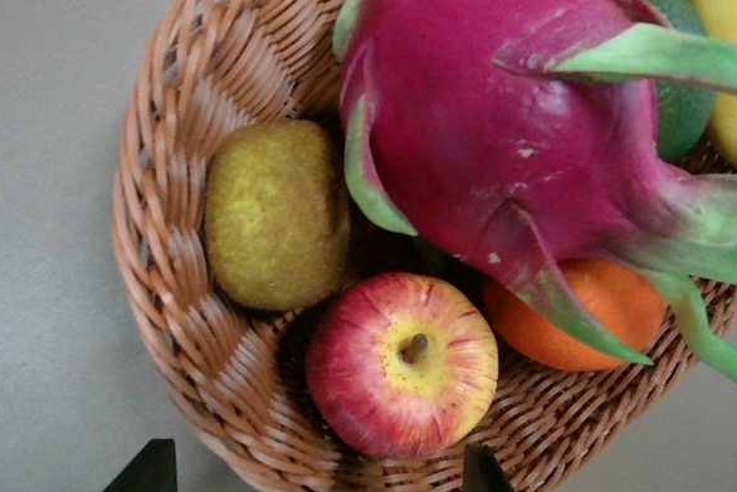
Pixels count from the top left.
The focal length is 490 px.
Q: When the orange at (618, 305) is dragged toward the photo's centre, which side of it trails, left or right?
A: right
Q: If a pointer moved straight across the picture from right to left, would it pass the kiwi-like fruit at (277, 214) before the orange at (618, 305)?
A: no
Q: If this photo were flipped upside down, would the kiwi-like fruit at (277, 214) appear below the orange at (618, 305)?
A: yes
